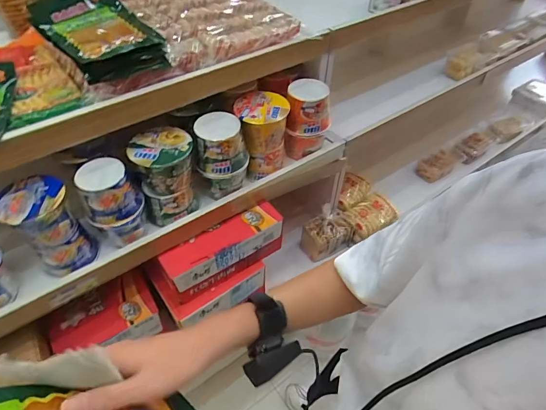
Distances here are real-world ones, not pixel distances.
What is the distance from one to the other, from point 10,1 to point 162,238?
789 mm

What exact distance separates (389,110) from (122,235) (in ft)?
3.206

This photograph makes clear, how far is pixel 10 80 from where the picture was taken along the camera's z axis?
2.570 ft

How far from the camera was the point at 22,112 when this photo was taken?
732 millimetres

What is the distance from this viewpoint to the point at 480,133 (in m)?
1.665

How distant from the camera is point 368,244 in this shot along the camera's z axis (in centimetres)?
47.5

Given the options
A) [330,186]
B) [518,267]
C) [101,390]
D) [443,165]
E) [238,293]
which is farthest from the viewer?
[443,165]

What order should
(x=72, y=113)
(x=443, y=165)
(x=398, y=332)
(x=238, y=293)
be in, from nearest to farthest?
1. (x=398, y=332)
2. (x=72, y=113)
3. (x=238, y=293)
4. (x=443, y=165)

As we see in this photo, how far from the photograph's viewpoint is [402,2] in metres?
1.080

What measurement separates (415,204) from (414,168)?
18.3 centimetres

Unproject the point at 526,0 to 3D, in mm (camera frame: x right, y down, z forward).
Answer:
(1328, -1070, 1890)

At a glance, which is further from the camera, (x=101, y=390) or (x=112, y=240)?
(x=112, y=240)

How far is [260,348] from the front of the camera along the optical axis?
42.2 cm

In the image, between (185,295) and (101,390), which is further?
(185,295)

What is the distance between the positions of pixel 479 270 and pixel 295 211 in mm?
1195

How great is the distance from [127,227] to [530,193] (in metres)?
0.811

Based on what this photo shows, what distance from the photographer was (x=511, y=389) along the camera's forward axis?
21.6cm

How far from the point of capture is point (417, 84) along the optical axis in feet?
4.351

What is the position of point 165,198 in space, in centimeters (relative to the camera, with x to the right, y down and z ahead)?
(-26.6, -1.6, 89.4)

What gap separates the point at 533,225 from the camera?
0.808 feet

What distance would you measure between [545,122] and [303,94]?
61.07 inches

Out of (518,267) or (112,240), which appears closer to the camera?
(518,267)

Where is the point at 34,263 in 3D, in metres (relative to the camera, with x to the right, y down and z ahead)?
(-0.581, 0.142, 0.882)
